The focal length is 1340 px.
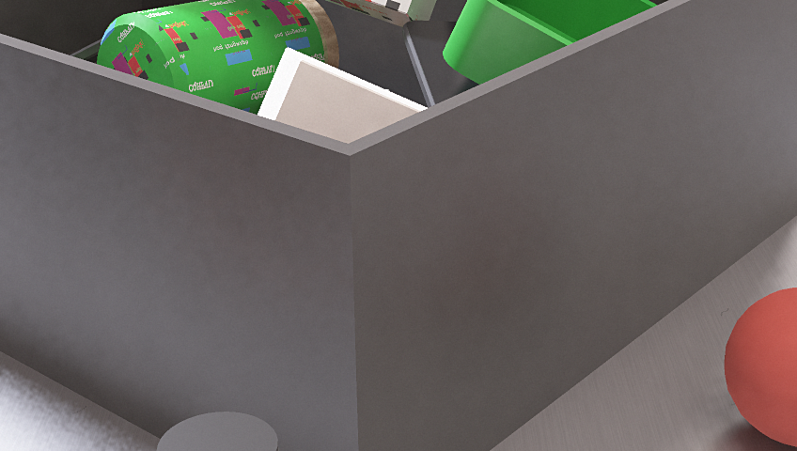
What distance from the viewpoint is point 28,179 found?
23.72 inches

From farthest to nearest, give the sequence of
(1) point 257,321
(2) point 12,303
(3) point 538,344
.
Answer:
(2) point 12,303
(3) point 538,344
(1) point 257,321

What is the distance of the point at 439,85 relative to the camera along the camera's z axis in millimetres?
745

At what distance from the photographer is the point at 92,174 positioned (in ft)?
1.86

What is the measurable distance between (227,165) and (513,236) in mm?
127

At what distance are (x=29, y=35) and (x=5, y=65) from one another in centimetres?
49.8

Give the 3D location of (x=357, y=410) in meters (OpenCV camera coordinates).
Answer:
(-0.015, 0.070, 0.507)

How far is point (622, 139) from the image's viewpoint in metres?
0.61

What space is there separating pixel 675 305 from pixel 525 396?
0.14 m

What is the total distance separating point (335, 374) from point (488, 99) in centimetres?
12.1

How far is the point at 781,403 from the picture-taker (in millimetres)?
564

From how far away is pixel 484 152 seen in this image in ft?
1.73

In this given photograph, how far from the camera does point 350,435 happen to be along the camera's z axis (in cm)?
51.5

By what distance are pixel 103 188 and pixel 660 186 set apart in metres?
0.27

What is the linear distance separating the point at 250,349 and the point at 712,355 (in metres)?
0.25

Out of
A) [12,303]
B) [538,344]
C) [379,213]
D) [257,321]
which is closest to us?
[379,213]

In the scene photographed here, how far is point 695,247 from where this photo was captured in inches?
27.82

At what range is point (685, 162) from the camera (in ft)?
2.19

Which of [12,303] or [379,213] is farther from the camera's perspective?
[12,303]

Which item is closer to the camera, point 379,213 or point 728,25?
point 379,213

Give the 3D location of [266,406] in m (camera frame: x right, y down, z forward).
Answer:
(-0.053, 0.073, 0.544)

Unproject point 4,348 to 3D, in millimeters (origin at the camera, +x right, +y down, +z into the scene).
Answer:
(-197, 61, 672)
